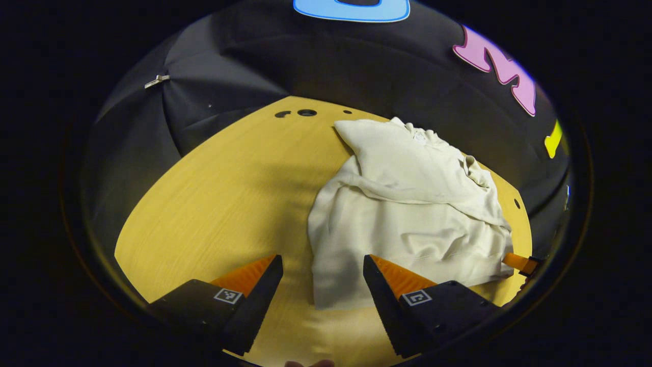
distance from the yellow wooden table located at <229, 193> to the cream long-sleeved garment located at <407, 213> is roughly 26.0 centimetres
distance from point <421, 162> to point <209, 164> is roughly 40.2 centimetres
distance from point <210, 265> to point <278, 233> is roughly 10.0 centimetres
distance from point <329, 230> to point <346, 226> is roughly 2.1 centimetres
